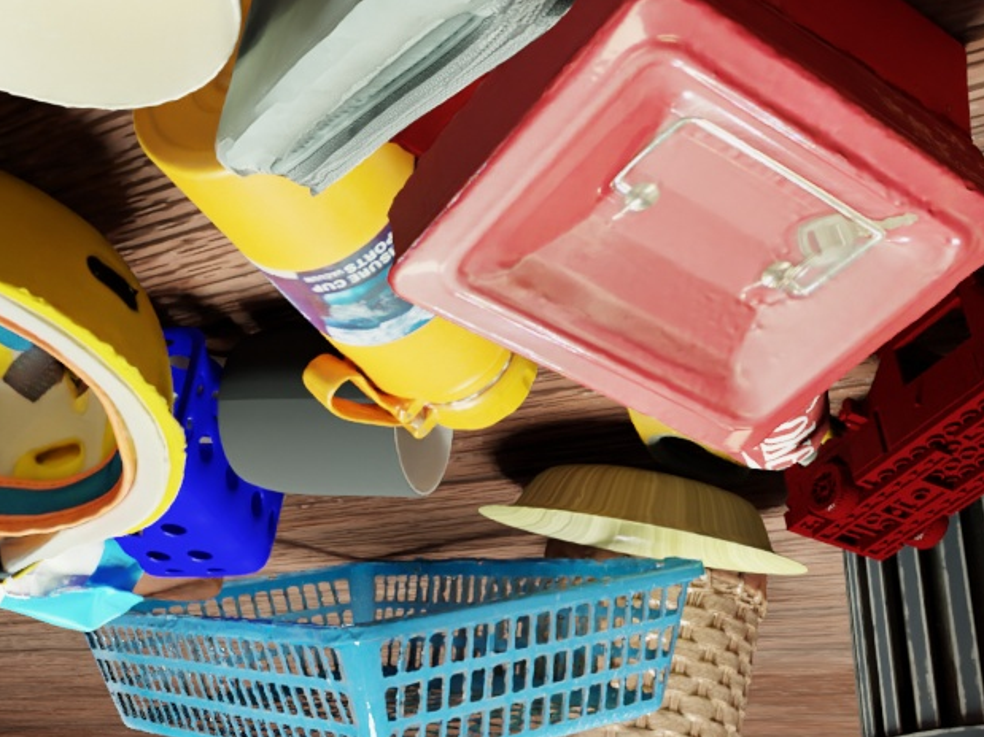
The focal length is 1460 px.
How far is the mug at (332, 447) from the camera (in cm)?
72.9
